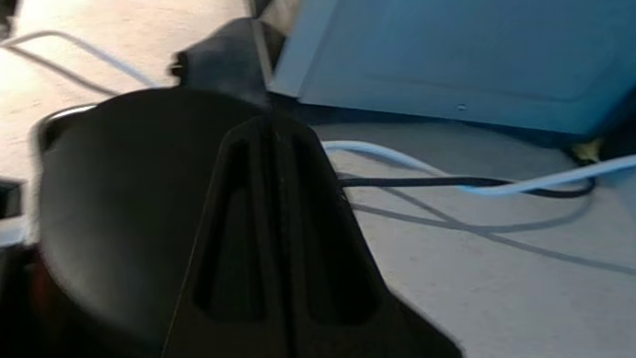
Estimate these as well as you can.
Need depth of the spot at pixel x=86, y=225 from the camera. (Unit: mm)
It's 178 mm away.
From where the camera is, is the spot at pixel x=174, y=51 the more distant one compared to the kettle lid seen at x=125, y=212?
Yep
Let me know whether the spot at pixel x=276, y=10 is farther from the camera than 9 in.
Yep
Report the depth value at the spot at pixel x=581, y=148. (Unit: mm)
That's 649 mm.
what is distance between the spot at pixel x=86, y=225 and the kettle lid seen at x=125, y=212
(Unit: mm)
My estimate is 13 mm.
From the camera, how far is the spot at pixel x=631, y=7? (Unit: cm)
Maybe 52.4 cm.
